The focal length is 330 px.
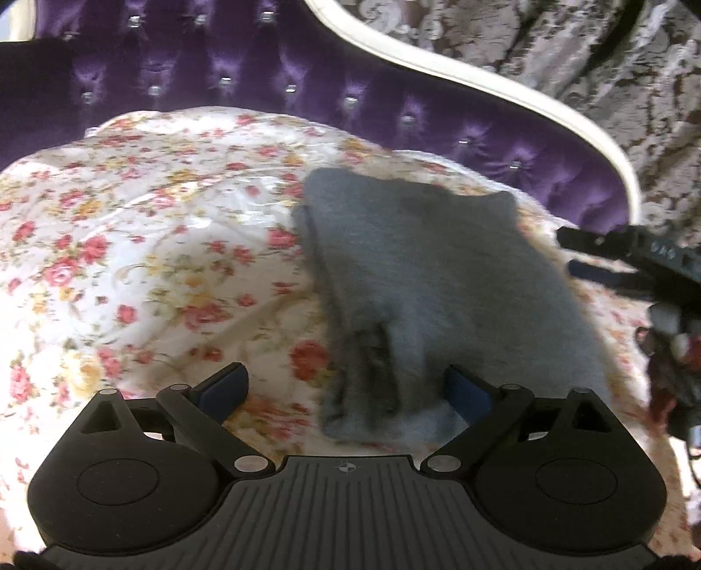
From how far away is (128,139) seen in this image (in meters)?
0.27

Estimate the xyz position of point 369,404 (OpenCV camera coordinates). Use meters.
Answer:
(0.010, 0.045, 0.128)

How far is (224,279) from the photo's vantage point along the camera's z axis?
166 mm

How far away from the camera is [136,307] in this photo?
0.449 ft

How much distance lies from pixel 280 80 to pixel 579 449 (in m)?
0.47

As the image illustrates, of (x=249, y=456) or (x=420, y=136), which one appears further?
(x=420, y=136)

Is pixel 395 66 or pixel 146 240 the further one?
pixel 395 66

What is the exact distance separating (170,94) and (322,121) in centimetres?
22.1

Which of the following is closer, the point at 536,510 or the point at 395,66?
the point at 536,510

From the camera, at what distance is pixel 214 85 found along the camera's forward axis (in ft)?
1.16

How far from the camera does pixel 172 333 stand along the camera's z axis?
5.25 inches

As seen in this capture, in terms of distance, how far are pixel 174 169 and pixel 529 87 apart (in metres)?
0.51

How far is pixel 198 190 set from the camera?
21.8 cm

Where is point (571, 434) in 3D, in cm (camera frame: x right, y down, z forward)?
(5.5, 3.4, 6.1)

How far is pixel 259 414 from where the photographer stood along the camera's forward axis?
122mm

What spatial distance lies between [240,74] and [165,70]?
10.6 centimetres

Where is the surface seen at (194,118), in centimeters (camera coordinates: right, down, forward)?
(-16.9, -19.7, 30.2)

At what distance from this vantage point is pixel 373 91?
0.39 meters

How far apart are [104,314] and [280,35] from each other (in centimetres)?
41.2

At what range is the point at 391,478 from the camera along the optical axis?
0.06m

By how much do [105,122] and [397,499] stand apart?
1.571 ft

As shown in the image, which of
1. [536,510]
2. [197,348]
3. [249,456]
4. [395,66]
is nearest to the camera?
[536,510]

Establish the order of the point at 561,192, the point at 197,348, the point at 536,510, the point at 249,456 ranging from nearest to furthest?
the point at 536,510, the point at 249,456, the point at 197,348, the point at 561,192
